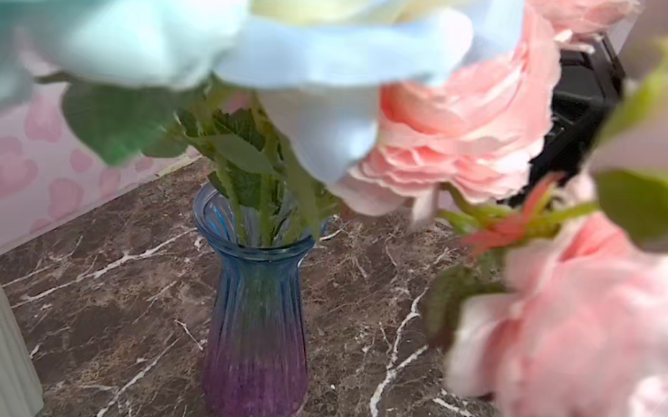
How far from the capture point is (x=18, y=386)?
39.0 cm

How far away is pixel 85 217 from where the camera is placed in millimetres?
678

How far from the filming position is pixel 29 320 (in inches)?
20.27

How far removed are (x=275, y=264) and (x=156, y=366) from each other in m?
0.248

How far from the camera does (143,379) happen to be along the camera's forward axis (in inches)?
18.71

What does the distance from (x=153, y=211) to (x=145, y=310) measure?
198mm

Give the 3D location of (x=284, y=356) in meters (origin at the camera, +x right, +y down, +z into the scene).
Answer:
(-0.045, 0.121, 0.405)

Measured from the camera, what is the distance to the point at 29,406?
0.411 m

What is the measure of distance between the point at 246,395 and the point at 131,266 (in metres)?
0.283

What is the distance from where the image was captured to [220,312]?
0.390 m

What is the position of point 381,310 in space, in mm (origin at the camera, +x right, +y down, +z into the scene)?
(56, 123, 607)

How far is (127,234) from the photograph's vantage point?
0.660 metres

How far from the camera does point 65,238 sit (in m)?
0.635

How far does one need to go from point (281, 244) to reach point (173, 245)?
375 mm

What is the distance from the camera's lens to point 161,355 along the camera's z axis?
50.4 centimetres

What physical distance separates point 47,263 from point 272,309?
1.284ft

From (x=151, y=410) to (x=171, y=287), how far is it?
0.561 ft

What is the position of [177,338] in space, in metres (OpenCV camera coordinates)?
(-0.180, 0.140, 0.524)
